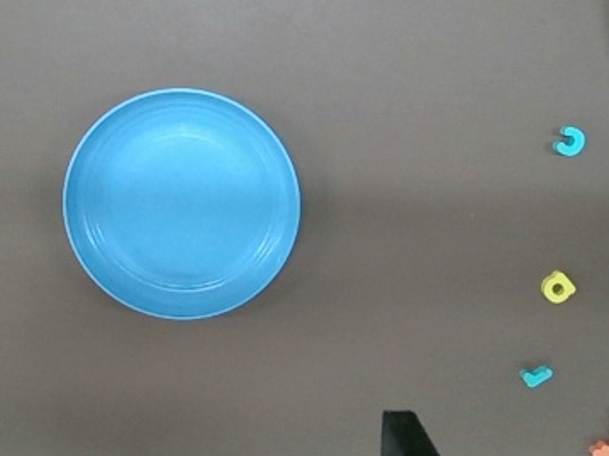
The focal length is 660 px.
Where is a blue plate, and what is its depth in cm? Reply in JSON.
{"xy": [182, 195], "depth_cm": 56.9}
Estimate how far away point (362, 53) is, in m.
0.555
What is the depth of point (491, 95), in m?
0.563
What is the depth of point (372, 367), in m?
0.603
